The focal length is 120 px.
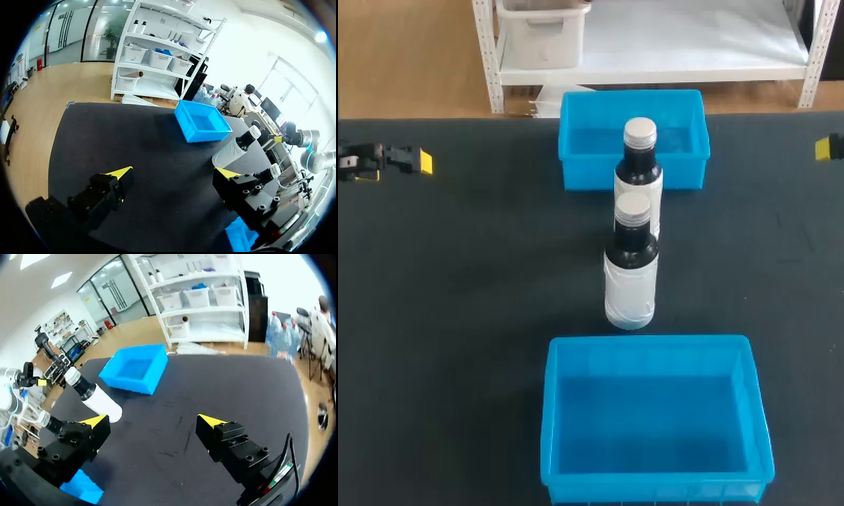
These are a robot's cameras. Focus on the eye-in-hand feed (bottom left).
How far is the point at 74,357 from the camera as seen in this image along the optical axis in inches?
119.34

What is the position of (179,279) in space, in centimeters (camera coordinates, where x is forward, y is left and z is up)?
(98.0, -16.1, 111.1)

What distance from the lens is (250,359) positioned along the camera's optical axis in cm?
33.7

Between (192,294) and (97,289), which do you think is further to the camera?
(97,289)

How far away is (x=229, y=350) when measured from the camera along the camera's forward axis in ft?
4.585

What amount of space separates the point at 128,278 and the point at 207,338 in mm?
3016

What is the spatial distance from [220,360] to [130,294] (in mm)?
3783

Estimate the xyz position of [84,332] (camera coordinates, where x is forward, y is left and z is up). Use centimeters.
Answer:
(360.2, 324.1, 184.9)

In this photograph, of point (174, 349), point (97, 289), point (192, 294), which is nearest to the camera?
point (192, 294)

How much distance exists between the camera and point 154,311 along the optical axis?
10.529ft

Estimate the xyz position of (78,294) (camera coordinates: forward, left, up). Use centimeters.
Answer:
(285.5, 349.8, 342.6)

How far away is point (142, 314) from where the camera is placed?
11.096ft

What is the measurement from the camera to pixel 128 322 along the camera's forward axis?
3.662 metres

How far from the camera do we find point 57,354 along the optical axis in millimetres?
2227

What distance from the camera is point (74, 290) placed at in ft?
8.616

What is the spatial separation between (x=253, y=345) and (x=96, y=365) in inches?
70.40

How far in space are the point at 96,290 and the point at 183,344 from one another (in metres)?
3.927

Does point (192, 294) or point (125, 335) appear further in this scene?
point (125, 335)

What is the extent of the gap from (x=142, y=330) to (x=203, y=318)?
1664 millimetres

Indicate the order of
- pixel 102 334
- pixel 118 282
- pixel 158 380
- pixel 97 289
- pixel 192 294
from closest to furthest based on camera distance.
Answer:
pixel 158 380
pixel 192 294
pixel 118 282
pixel 97 289
pixel 102 334

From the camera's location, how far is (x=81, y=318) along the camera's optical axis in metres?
3.377

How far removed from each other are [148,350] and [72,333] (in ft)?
15.243
